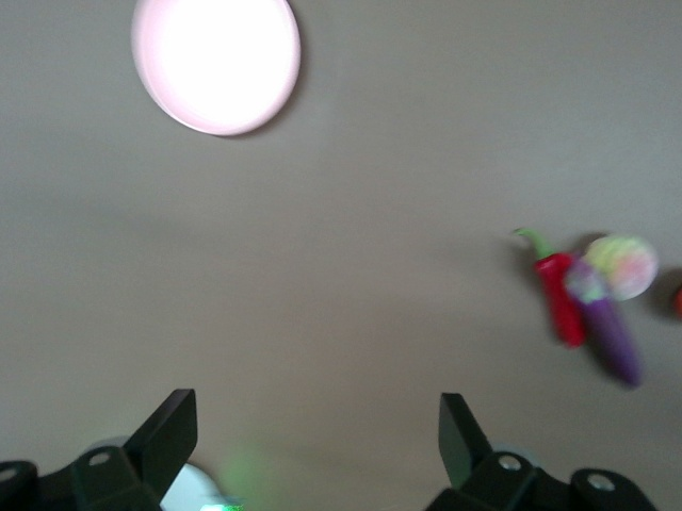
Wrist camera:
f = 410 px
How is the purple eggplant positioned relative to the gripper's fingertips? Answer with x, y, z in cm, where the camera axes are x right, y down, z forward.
29.0, -3.1, 30.9

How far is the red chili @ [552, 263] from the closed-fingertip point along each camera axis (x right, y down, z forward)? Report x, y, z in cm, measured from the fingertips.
26.9, -5.8, 34.7

